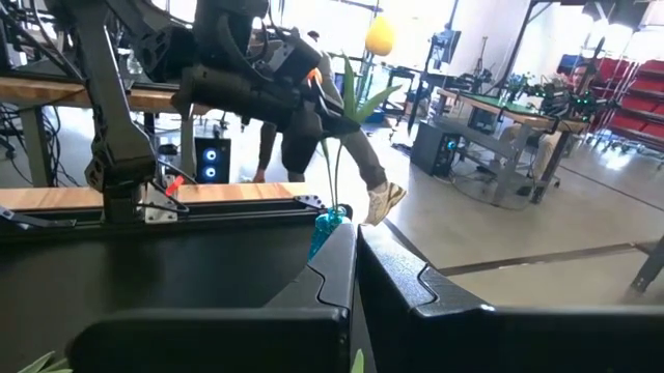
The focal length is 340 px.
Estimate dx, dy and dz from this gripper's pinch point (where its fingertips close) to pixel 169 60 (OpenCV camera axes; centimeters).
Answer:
(-18.7, -15.3, 25.8)

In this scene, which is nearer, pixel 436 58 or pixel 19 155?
pixel 19 155

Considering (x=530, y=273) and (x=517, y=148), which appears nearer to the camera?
(x=530, y=273)

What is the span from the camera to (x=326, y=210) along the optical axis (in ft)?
2.344

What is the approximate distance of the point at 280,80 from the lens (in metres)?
0.373

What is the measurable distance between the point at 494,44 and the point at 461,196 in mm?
2022

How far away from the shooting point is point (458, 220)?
2692mm

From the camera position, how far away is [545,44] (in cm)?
357.8

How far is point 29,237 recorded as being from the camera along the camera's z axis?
1.645 feet

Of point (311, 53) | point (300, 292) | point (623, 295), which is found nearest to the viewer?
point (300, 292)

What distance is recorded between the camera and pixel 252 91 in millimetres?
370

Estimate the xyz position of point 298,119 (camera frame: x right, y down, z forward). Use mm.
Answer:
(-34, -66, 351)

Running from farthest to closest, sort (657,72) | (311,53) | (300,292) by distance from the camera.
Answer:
(657,72), (311,53), (300,292)

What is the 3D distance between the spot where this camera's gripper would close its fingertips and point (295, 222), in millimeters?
576

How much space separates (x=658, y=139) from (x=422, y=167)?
4278 millimetres

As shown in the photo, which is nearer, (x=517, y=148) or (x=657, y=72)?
(x=517, y=148)

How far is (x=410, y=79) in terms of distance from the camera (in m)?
4.680

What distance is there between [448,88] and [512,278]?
7.479 ft

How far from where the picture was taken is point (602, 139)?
5506 mm

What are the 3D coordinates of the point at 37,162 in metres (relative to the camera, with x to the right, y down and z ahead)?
(-1.226, -0.089, 1.395)

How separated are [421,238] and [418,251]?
16.4cm

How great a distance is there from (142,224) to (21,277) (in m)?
0.164

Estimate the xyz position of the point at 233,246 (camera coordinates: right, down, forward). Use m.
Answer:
(-0.167, 0.108, 0.582)

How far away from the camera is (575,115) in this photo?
9.876 ft

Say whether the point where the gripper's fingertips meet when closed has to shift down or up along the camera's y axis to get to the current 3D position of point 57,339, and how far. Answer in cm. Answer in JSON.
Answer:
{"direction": "down", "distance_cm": 15.6}

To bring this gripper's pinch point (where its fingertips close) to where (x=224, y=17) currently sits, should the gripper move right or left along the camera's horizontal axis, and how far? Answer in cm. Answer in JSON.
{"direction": "left", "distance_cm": 11.3}

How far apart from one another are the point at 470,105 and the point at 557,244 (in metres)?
1.480
